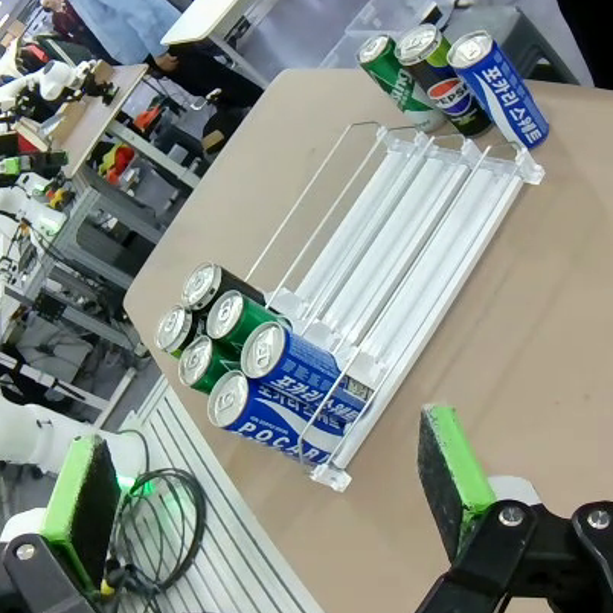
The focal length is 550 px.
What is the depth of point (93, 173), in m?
2.645
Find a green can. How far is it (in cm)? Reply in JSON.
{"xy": [377, 60], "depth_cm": 60.2}
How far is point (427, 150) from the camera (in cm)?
64.3
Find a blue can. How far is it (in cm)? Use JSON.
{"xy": [246, 407], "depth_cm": 45.3}
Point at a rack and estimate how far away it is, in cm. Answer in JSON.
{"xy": [394, 246], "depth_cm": 62.0}
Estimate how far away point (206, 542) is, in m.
0.815
